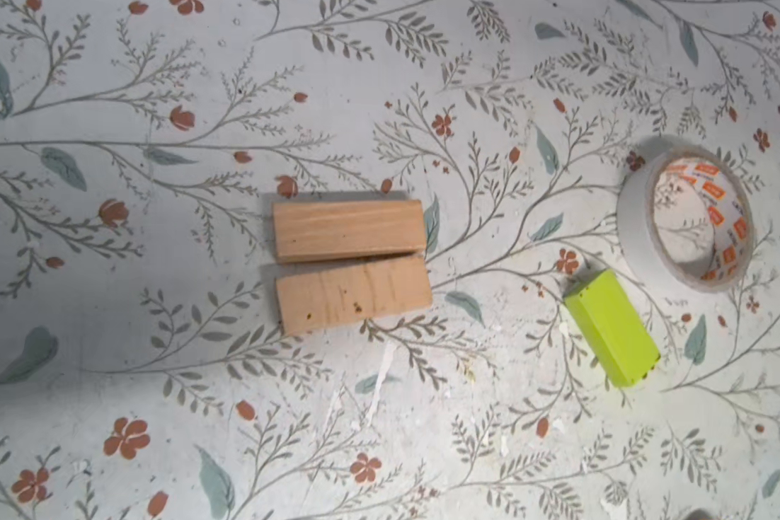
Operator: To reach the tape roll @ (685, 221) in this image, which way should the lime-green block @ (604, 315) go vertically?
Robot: Up
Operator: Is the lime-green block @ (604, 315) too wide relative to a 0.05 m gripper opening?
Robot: No
